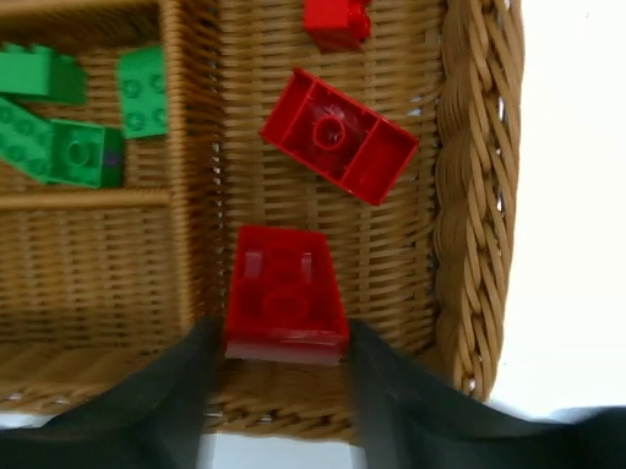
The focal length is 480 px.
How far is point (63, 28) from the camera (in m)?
0.227
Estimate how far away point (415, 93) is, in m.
0.221
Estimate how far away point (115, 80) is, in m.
0.258
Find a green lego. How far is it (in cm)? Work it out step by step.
Position in the image: (140, 67)
Edge pixels: (140, 50), (144, 136)
Size in the image = √((144 − 140)² + (136 − 50)²) = 86 px
Physical size ≈ 4.2 cm
Depth = focal length × physical size ÷ size in the image = 480 × 4.2 ÷ 86 = 23.4 cm
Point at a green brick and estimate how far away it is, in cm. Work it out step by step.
Position in the image: (86, 159)
Edge pixels: (50, 152), (123, 156)
Size in the image = √((123 − 50)² + (156 − 152)²) = 73 px
Physical size ≈ 3.9 cm
Depth = focal length × physical size ÷ size in the image = 480 × 3.9 ÷ 73 = 25.6 cm
